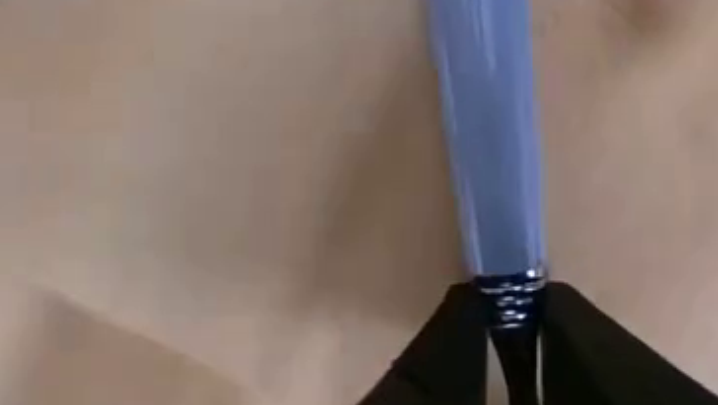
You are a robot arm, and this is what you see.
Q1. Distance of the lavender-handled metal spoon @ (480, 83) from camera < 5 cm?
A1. no

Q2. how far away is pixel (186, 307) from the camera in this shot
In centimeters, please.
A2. Pixel (186, 307) has a depth from the camera of 11.2 cm.

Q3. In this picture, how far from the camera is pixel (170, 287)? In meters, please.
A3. Pixel (170, 287) lies at roughly 0.111 m from the camera.

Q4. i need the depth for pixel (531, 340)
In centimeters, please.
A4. Measured from the camera, pixel (531, 340) is 9.4 cm away.

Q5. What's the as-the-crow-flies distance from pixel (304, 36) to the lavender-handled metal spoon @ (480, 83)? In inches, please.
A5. The Euclidean distance from pixel (304, 36) to the lavender-handled metal spoon @ (480, 83) measures 1.1 in.

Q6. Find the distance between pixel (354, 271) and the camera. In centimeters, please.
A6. The distance from the camera to pixel (354, 271) is 10.8 cm.

